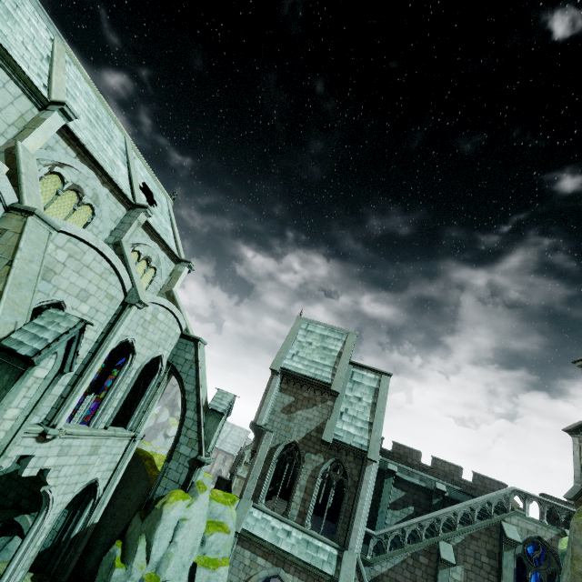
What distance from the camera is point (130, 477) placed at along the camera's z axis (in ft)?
55.4

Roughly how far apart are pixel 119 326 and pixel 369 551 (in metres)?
19.3

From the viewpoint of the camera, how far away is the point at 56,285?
11047 millimetres

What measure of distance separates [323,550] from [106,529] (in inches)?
474

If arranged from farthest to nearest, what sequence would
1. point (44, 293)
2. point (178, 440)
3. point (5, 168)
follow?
point (178, 440) → point (44, 293) → point (5, 168)

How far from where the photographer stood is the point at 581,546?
9.13 m

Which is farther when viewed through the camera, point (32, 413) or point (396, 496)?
point (396, 496)

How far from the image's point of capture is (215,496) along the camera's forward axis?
1728cm

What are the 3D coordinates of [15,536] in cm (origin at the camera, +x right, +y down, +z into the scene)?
(-1445, 1287, 1528)

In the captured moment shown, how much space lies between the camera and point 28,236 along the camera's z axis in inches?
333

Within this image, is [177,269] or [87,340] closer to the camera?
[87,340]

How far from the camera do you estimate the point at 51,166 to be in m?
12.9

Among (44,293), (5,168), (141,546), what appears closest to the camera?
(5,168)

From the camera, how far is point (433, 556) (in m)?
17.1

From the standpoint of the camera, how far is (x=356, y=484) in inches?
736

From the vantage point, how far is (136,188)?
59.5 feet

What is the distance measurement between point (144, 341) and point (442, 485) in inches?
865

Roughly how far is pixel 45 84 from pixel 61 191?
4472mm

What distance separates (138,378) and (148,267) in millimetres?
7238

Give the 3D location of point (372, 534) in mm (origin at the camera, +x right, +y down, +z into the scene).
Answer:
(4991, 14916, 17844)

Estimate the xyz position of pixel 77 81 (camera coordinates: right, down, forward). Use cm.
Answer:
(-1190, -1169, 1623)

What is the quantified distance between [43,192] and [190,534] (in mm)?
21900
